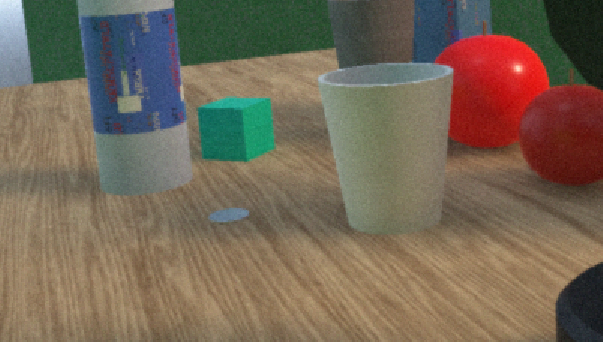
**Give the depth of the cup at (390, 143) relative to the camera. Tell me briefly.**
43.4 cm or so.

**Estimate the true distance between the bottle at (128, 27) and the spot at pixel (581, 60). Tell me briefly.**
Looks like 36.2 cm.

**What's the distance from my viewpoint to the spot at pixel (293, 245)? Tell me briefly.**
About 45.3 cm.

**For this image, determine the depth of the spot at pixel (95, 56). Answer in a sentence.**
The camera is 55.1 cm from the spot at pixel (95, 56).

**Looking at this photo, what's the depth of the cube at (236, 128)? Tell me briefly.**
Around 62.4 cm.

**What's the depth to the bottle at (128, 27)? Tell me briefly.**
Somewhere near 54.1 cm.

